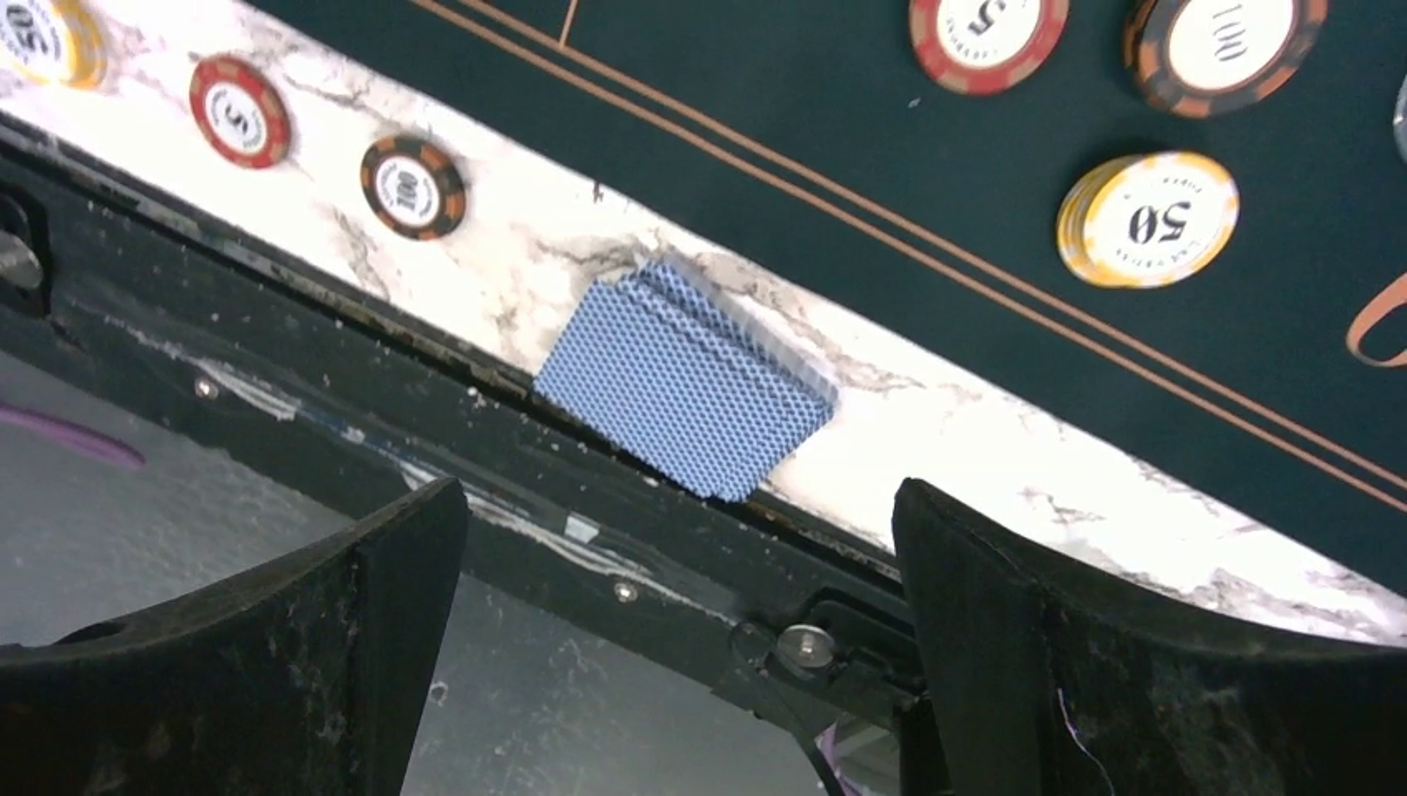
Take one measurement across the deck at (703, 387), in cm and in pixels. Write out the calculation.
Physical size ≈ 10.0 cm
Edges: (579, 305), (795, 448)
Size in the image = √((795 − 579)² + (448 − 305)²) = 259 px
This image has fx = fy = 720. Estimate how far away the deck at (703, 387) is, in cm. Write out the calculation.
Distance from the camera = focal length × physical size / size in the image = 720 × 10.0 / 259 = 27.8 cm
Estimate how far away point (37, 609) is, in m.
0.548
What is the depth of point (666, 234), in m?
0.269
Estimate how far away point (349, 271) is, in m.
0.313
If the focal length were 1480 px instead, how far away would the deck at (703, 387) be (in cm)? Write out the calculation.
Distance from the camera = focal length × physical size / size in the image = 1480 × 10.0 / 259 = 57.1 cm
